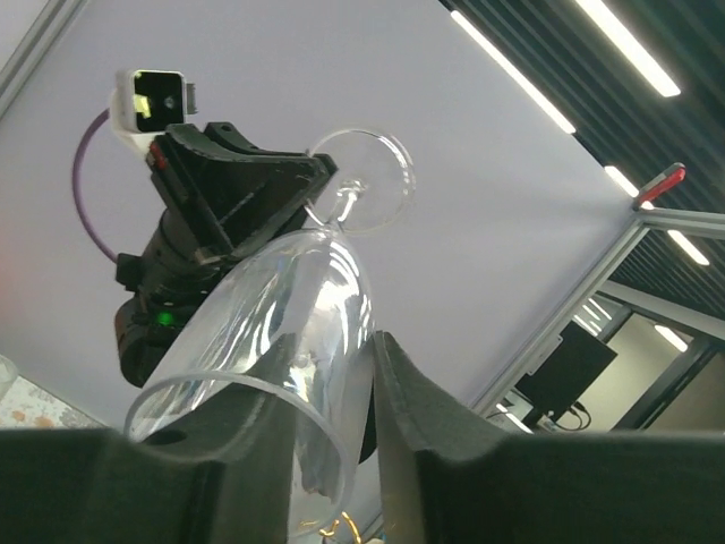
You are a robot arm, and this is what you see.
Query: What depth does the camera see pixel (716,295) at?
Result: It's roughly 171.0 inches from the lens.
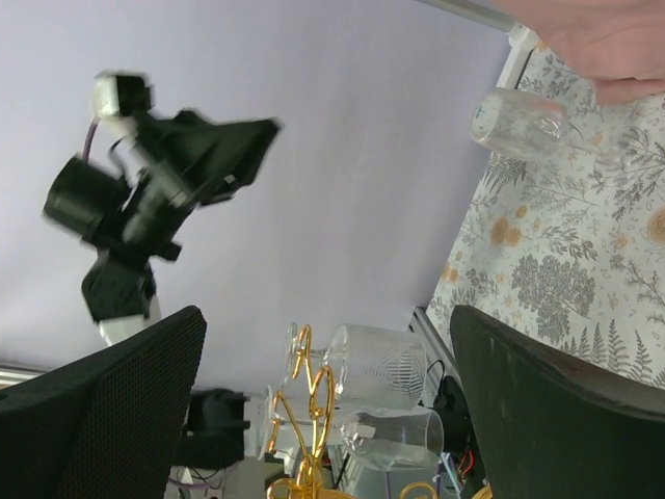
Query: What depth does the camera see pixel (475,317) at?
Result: It's roughly 5.0 inches from the lens.
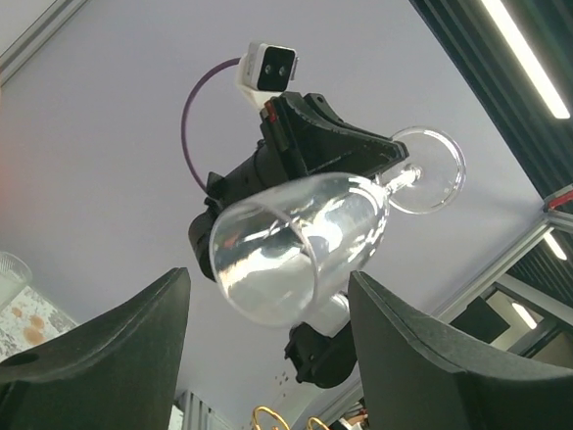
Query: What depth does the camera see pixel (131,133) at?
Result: It's roughly 33.6 inches from the lens.
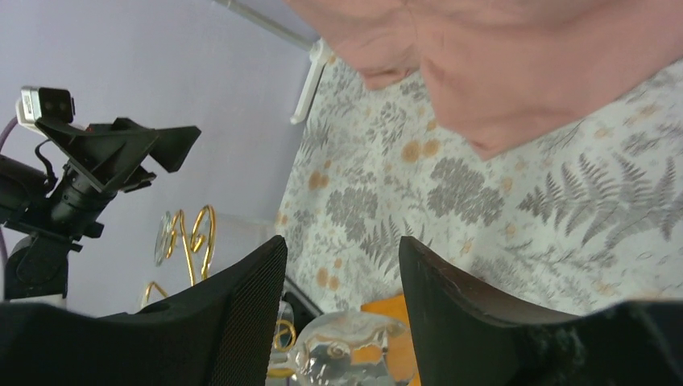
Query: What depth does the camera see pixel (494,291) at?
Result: It's roughly 3.4 inches from the lens.
